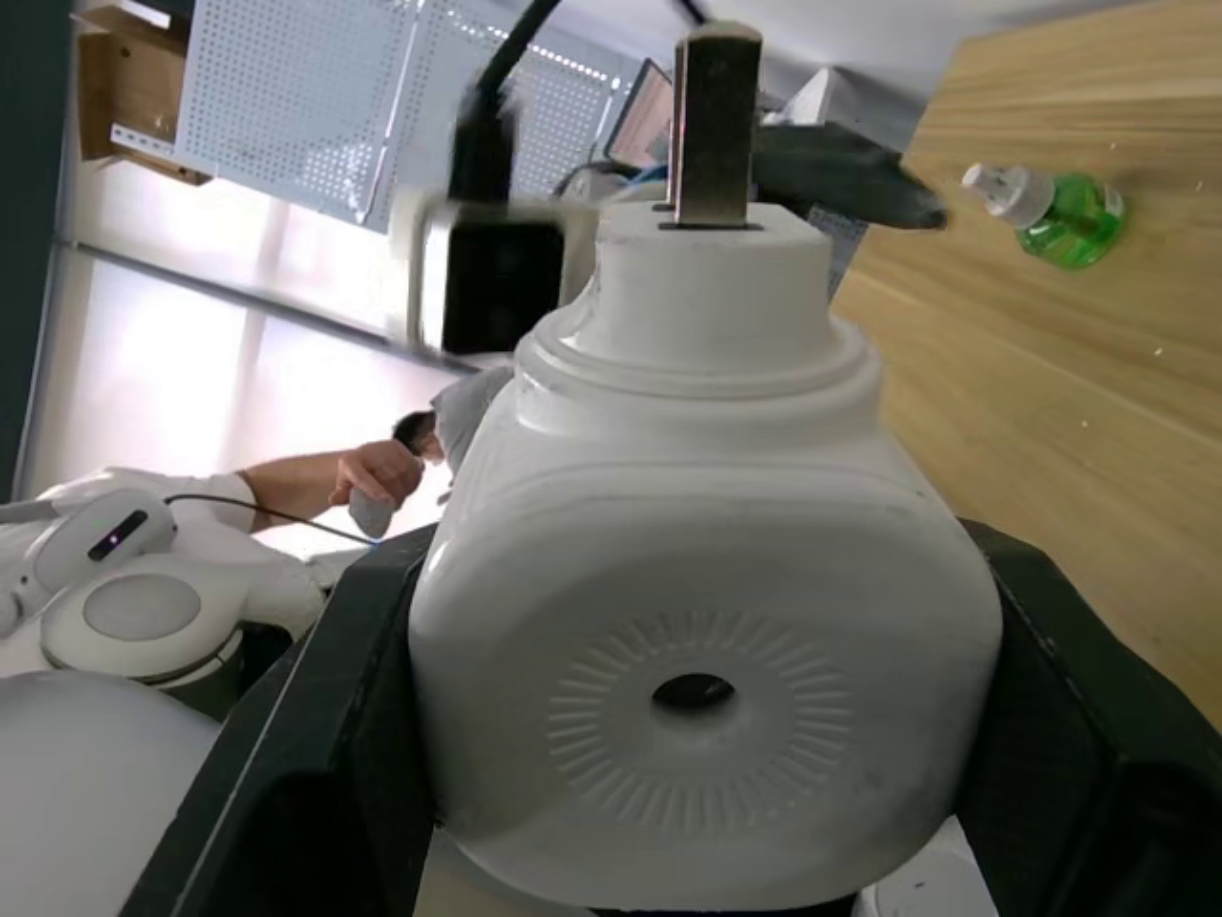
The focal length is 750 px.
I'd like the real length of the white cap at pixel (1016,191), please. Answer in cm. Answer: ~4.6 centimeters
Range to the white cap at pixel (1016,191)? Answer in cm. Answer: ~39.3 centimeters
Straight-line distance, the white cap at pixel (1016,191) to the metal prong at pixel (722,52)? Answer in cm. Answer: ~39.9 centimeters
